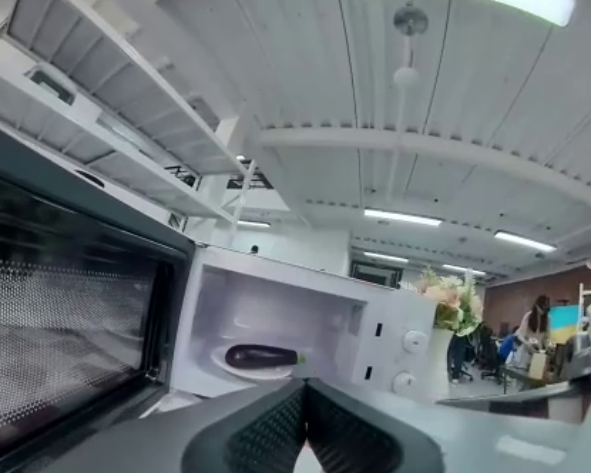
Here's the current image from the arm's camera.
the dark purple eggplant seen at x=259, y=358/the spot at x=333, y=181 farther from lens ... The spot at x=333, y=181.
straight-line distance the spot at x=326, y=201 to the dark purple eggplant seen at x=259, y=358 ... 14 ft.
the spot at x=229, y=124 to the spot at x=333, y=181 straight line ... 6 ft.
